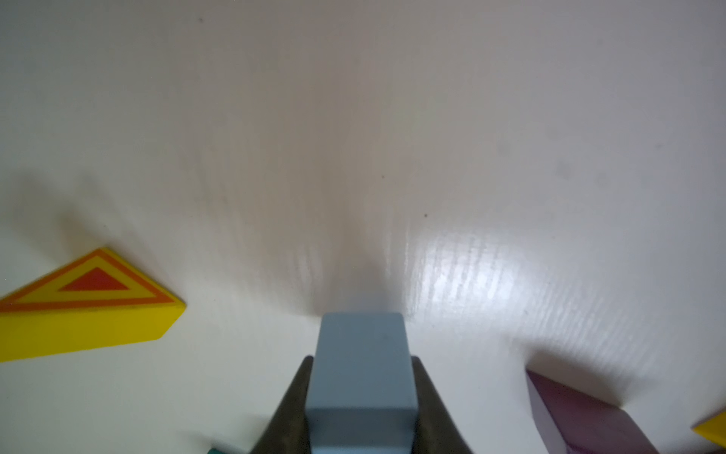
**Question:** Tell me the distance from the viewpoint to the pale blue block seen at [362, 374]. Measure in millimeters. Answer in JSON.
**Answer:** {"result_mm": 73}

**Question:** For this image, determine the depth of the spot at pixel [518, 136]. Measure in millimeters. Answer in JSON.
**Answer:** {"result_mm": 78}

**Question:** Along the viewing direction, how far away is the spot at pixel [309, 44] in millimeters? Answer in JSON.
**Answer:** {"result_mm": 71}

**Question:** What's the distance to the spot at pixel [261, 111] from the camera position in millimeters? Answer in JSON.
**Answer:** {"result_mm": 79}

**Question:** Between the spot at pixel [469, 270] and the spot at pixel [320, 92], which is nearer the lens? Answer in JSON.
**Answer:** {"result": "spot at pixel [320, 92]"}

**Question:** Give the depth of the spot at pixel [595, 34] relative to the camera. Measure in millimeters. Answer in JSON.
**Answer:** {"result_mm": 67}

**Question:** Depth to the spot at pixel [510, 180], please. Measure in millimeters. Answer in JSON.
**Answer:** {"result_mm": 84}

